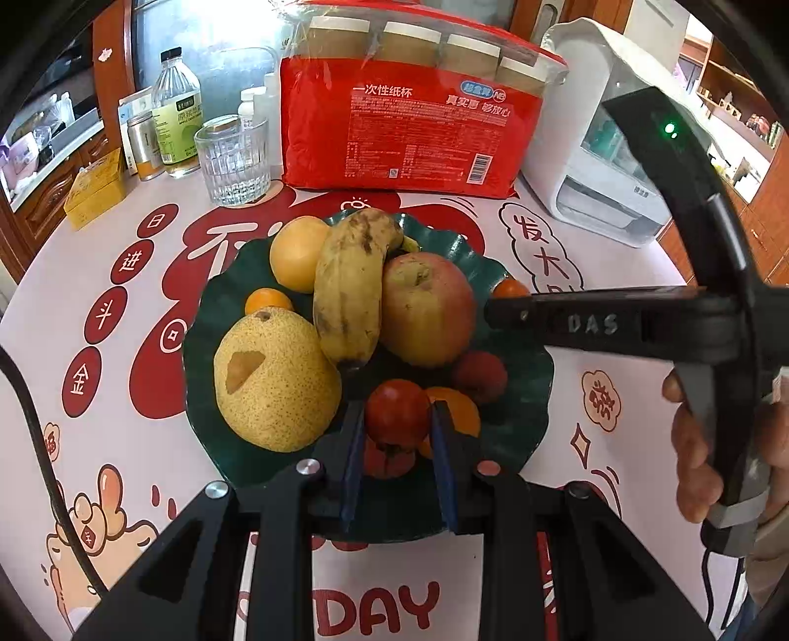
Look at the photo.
> If the bottle at (182, 154) were put where the yellow-orange round fruit at (297, 243) is and the yellow-orange round fruit at (297, 243) where the bottle at (182, 154) is, would the yellow-orange round fruit at (297, 243) be moving away from the camera?
Yes
> If objects in the photo were listed from top to bottom, which of the red tomato at (398, 406) or the bottle at (182, 154) would come earlier?
The bottle
> If the bottle at (182, 154) and the red tomato at (398, 406) were packed into a tray keeping their left-to-right order from the photo, which end would the red tomato at (398, 406) go in, right or left?
Right
> If the wrist camera were aimed at the red tomato at (398, 406), which way should it pan to aim at the bottle at (182, 154), left or right?
Left
